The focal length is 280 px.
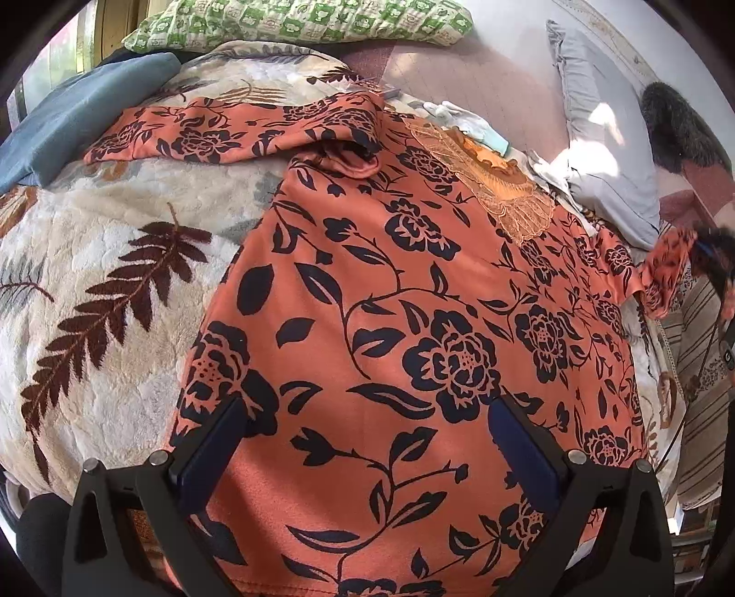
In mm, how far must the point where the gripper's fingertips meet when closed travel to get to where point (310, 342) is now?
39

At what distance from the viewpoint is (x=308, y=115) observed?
0.258 m

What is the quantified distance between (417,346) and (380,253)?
6.9 cm

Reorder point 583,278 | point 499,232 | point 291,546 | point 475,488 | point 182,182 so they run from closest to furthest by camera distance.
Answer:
point 291,546 < point 475,488 < point 182,182 < point 499,232 < point 583,278

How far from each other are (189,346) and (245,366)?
0.038 m

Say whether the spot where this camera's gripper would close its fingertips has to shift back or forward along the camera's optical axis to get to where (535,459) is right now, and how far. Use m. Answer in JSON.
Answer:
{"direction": "back", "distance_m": 0.061}

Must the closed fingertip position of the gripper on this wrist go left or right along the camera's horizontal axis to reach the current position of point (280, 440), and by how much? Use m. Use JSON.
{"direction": "left", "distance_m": 0.040}

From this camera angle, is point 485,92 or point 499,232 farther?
point 485,92

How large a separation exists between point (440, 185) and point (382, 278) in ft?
0.570

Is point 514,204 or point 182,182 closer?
point 182,182

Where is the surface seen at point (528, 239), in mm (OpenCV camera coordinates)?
(202, -95, 301)

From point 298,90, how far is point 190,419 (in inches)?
17.24

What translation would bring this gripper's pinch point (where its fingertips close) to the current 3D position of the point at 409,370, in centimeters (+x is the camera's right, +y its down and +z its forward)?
(2.5, -0.3, 2.7)

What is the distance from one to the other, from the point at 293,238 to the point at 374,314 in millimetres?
70

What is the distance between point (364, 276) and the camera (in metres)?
0.175

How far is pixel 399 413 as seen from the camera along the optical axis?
0.146 m

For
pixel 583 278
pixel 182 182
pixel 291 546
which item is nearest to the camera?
pixel 291 546

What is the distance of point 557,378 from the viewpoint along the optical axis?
19.6 cm

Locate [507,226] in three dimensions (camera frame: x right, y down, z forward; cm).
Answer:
(16.9, -10.7, 29.5)

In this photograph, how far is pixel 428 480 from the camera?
131mm

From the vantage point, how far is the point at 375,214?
206mm

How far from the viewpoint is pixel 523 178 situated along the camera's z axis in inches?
14.92

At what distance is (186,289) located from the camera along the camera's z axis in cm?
14.3

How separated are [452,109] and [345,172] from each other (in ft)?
1.143

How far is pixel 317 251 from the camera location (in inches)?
6.75

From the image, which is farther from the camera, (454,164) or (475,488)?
(454,164)

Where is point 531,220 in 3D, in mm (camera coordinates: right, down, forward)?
(229, -133, 327)
